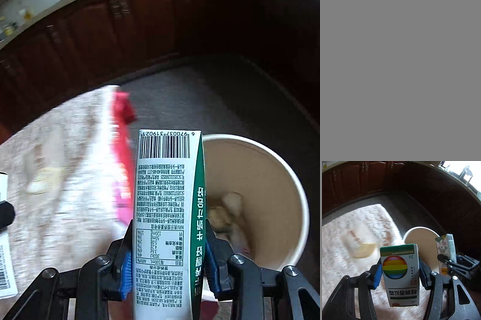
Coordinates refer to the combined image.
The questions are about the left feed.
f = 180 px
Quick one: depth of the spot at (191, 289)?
7.1 cm.
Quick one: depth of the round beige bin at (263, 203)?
34.8 cm.
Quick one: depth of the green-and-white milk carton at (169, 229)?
8.1 cm.
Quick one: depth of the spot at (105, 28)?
92.4 cm.
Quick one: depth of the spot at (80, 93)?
125.4 cm.
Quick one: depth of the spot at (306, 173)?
68.1 cm.
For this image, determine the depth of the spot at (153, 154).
9.2 cm.
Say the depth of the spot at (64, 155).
24.9 cm.
